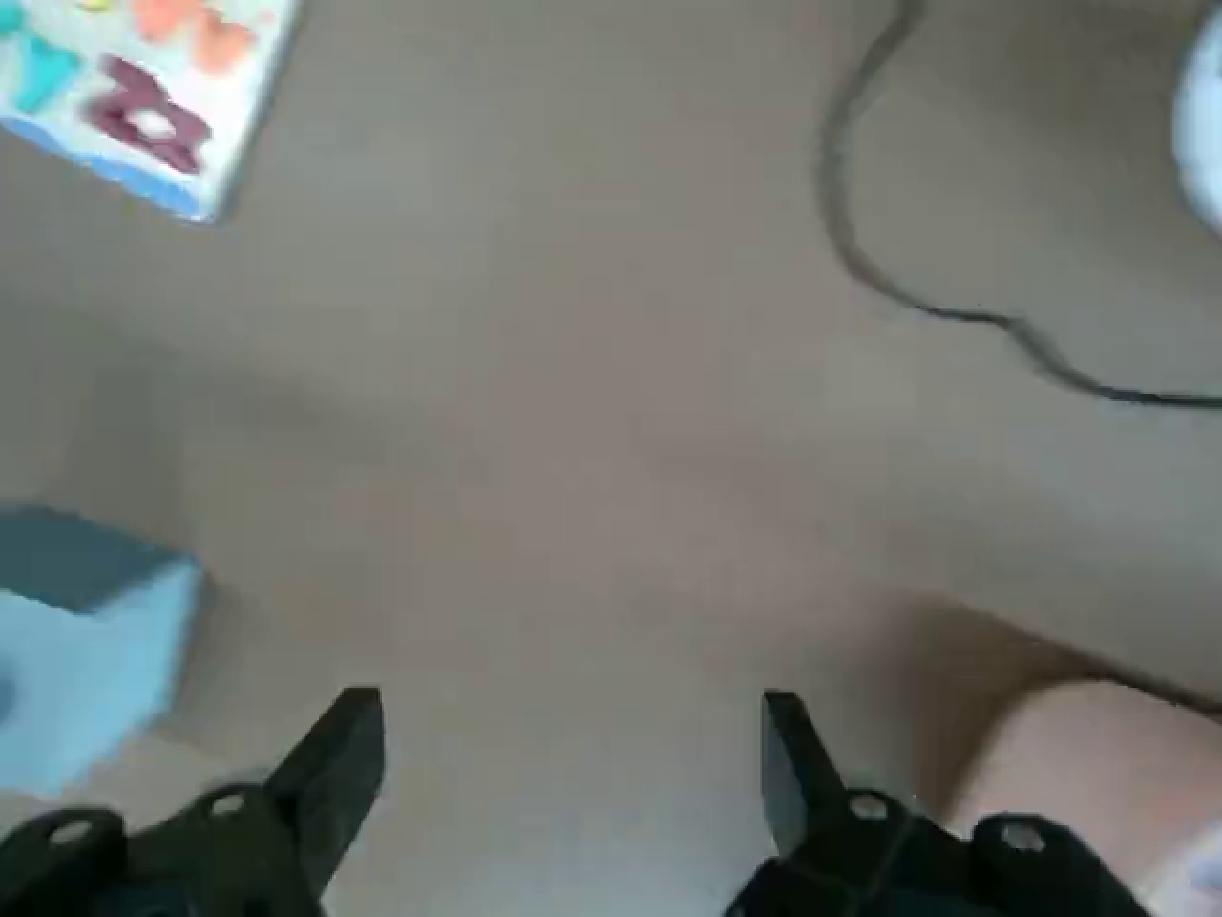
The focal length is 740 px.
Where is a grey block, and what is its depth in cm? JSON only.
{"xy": [75, 640], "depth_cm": 31.1}
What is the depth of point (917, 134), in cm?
33.7
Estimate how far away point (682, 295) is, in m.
0.353
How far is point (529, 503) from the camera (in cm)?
37.4
